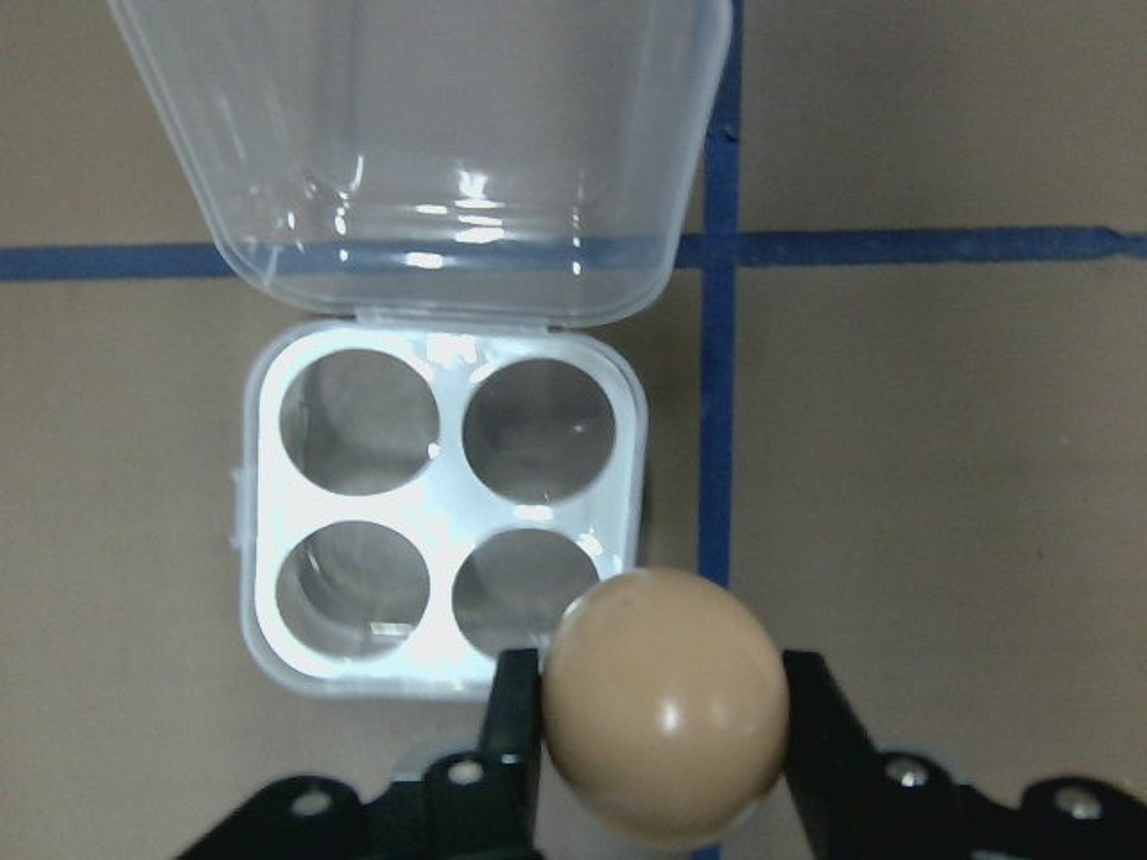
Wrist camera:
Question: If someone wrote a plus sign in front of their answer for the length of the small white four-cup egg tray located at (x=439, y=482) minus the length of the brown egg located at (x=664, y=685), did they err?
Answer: No

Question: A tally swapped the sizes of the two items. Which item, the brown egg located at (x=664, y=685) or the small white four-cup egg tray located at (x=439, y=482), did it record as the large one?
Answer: The brown egg

